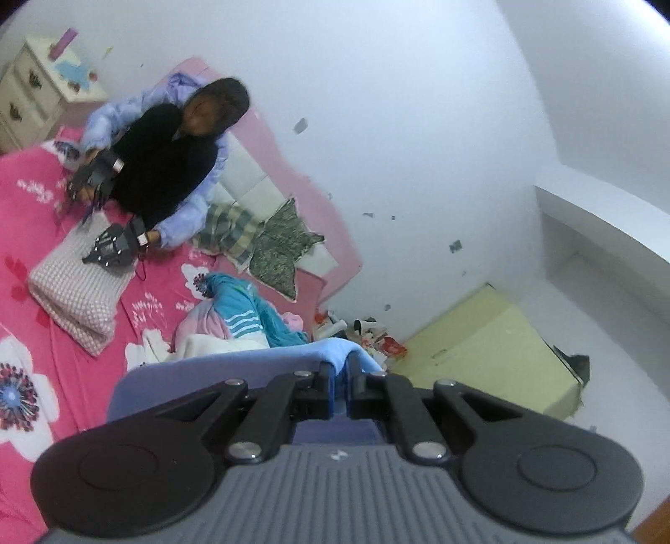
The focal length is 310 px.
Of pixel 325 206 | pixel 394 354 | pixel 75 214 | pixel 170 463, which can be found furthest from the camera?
pixel 394 354

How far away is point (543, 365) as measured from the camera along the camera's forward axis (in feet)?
4.872

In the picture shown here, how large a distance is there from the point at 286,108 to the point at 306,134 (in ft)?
0.563

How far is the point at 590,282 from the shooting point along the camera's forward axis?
1863 mm

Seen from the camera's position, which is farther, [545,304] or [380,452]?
[545,304]

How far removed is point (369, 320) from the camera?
1988mm

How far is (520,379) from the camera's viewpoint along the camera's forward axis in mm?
1508

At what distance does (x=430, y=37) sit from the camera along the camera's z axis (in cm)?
123.9

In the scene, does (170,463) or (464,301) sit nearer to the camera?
(170,463)

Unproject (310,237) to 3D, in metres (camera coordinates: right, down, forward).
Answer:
(-0.131, -0.237, 1.533)

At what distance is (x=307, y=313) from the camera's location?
165.1 cm

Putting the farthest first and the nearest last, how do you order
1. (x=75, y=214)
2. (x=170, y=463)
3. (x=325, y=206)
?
1. (x=325, y=206)
2. (x=75, y=214)
3. (x=170, y=463)

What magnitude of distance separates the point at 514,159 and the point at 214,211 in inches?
69.26

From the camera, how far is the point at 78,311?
0.494m

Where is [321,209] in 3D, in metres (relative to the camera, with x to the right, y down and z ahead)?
(-0.082, -0.394, 1.575)

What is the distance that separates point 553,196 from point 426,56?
116.0cm

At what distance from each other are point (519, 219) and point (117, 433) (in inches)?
88.47

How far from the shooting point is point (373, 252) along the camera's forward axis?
1778mm

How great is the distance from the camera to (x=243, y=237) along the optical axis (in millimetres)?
1331

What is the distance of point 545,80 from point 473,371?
75.78 inches

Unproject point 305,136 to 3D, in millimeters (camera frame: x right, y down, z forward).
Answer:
(-161, -744, 1432)

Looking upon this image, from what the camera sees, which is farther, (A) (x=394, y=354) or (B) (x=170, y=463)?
(A) (x=394, y=354)

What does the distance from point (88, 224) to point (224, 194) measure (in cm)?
74.4
